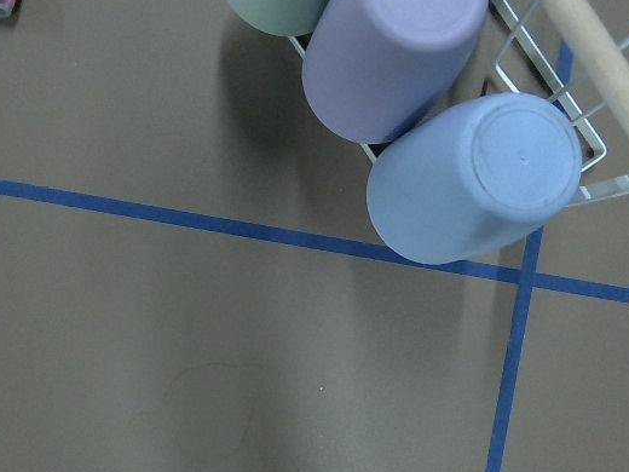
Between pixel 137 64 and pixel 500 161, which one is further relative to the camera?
pixel 137 64

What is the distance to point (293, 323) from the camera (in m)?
0.380

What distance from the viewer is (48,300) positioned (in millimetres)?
382

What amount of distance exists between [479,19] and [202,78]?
20.6cm

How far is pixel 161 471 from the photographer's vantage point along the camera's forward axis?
0.381 m

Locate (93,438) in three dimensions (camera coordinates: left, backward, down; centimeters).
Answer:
(15.2, -38.2, 14.0)

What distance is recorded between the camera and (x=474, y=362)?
0.380 m

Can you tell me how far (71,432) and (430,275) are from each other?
0.270m

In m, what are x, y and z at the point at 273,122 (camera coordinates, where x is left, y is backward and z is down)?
(0.028, -0.382, -0.077)

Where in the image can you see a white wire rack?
(536, 49)

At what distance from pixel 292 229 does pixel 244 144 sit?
0.066m

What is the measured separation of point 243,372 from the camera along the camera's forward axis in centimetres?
38.1

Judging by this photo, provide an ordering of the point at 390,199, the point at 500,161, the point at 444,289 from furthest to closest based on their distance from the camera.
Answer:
the point at 444,289 → the point at 390,199 → the point at 500,161

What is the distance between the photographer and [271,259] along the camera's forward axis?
1.248 ft

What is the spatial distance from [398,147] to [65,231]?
241 millimetres

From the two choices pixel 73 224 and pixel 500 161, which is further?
pixel 73 224

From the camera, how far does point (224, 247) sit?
381 mm

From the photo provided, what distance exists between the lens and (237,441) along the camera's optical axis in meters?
0.381
